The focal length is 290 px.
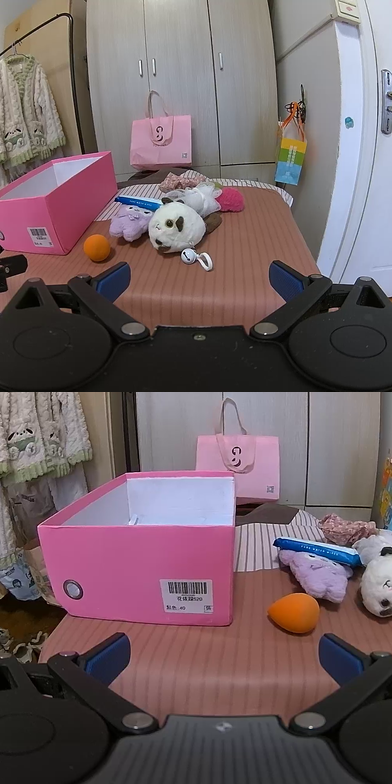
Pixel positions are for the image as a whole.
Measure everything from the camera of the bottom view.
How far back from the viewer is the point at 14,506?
1.340 metres

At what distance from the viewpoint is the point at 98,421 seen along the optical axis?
1127 mm

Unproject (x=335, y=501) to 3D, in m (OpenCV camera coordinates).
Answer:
(0.613, -0.377, 1.150)

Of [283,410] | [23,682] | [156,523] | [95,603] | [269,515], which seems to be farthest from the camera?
[283,410]

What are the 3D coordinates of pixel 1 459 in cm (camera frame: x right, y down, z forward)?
(-65.6, -40.2, 74.4)

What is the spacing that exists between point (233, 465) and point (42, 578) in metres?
0.900

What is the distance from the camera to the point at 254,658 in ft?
0.854

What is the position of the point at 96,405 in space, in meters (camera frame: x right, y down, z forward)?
(-0.469, -0.804, 1.083)

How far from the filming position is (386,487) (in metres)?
0.853

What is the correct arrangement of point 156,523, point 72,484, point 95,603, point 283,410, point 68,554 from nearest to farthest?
point 68,554 < point 95,603 < point 156,523 < point 283,410 < point 72,484

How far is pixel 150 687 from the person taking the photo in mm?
240

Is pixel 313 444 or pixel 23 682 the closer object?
pixel 23 682

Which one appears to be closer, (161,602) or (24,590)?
(161,602)

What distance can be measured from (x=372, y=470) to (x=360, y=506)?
17.6cm

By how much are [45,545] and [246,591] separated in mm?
238

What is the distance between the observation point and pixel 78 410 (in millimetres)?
1007

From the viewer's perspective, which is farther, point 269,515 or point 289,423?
point 289,423

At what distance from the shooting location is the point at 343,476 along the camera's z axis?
1088mm

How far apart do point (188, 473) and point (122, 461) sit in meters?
0.965

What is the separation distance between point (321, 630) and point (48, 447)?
3.735ft

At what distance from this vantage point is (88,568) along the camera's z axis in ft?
0.923

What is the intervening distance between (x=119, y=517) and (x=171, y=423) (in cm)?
75.4

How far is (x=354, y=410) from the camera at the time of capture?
0.926 m
